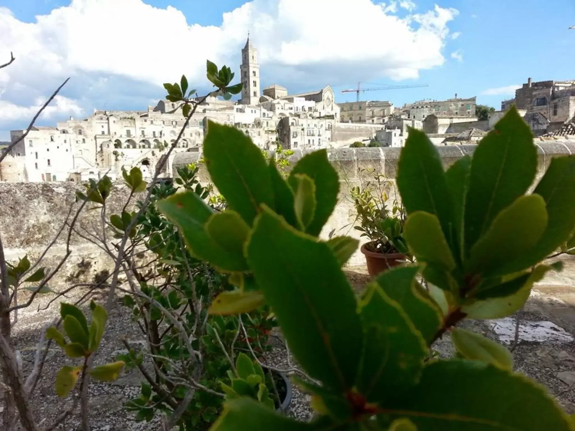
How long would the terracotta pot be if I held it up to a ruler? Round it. About 0.3 m
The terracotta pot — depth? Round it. About 3.0 m
